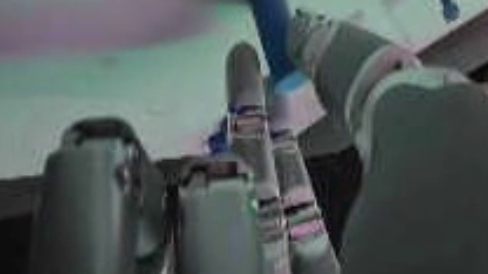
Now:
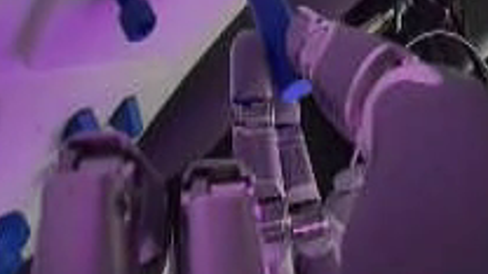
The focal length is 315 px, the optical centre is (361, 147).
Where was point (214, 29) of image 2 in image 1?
[431, 39]
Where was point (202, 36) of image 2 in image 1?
[425, 41]
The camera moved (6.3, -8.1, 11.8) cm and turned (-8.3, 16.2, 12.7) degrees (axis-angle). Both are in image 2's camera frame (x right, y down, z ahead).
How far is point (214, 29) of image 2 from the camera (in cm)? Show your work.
In image 1: (431, 39)
Lens distortion: too large to triangulate
Depth by eye ≈ 21.3 cm
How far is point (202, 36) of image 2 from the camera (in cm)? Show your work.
In image 1: (425, 41)
Lens distortion: too large to triangulate
Depth by eye ≈ 20.5 cm
